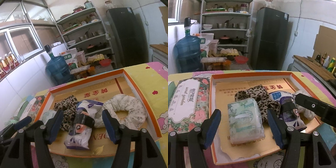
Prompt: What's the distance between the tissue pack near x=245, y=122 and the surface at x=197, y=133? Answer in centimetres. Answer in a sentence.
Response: The tissue pack near x=245, y=122 and the surface at x=197, y=133 are 8.9 centimeters apart.

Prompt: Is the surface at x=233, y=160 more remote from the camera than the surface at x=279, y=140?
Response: Yes

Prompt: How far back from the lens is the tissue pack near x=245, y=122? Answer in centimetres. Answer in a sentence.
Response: The distance from the camera to the tissue pack near x=245, y=122 comes out to 13.8 centimeters.

